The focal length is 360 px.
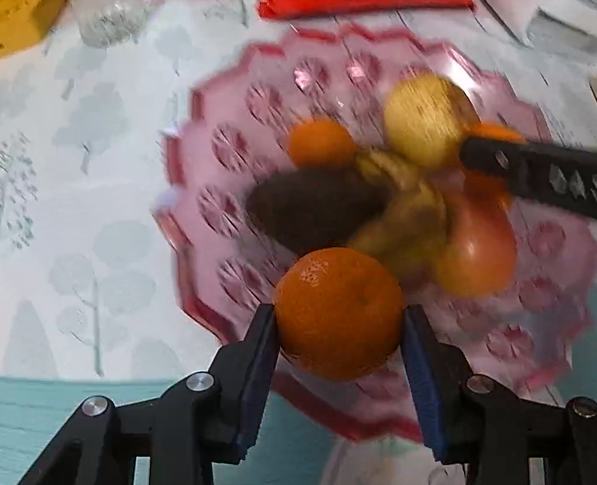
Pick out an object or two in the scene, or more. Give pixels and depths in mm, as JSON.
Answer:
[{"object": "round orange", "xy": [340, 314], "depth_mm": 106}]

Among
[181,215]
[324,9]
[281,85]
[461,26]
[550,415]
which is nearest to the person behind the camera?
[550,415]

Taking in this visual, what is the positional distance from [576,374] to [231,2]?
504 mm

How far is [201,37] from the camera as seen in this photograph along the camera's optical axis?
1.020 ft

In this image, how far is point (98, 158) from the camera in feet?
0.818

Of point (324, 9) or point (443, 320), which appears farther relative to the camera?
point (324, 9)

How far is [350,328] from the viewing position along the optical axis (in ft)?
0.347

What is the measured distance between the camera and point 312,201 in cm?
18.5

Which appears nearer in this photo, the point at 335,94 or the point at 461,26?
the point at 335,94

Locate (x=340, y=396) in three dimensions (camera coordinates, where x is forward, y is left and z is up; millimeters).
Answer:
(148, -17, -67)

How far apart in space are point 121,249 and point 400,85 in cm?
21.8

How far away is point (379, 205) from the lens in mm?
195

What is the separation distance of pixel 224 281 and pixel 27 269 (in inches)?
6.65

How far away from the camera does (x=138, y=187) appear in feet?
0.800

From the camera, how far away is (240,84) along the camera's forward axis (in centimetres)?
21.4

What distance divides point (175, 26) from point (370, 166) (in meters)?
0.269

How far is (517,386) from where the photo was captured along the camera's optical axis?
5.86 inches

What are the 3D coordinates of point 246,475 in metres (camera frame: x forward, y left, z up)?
(0.182, 0.034, -0.138)
